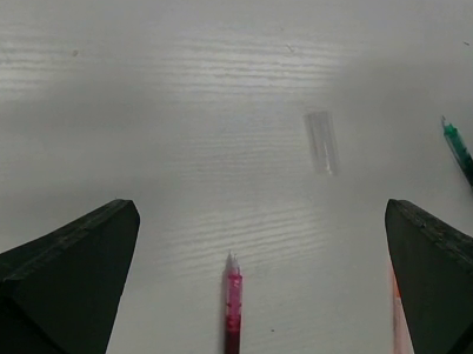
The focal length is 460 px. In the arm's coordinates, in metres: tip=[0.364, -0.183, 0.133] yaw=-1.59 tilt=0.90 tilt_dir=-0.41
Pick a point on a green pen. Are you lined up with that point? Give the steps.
Green pen: pixel (453, 137)
Spot straight below the gripper: (175, 173)
Error right in the image ≈ 0.207 m
Error up in the image ≈ 0.016 m
Image right, in the arm's axes = (cos(yaw), sin(yaw)) = (cos(-1.59), sin(-1.59)) = (-0.019, -1.000)
Image up, in the arm's axes = (-sin(yaw), cos(yaw)) = (1.000, -0.019)
Move = error right * image right + error up * image up = 0.207 * (-0.019, -1.000) + 0.016 * (1.000, -0.019) = (0.012, -0.207) m
Target = tip + move = (0.364, -0.183) + (0.012, -0.207) = (0.376, -0.390) m
Distance to move = sqrt(0.012^2 + (-0.207)^2) = 0.207 m
Lined up (within 0.02 m)? 0.207 >= 0.02, so no
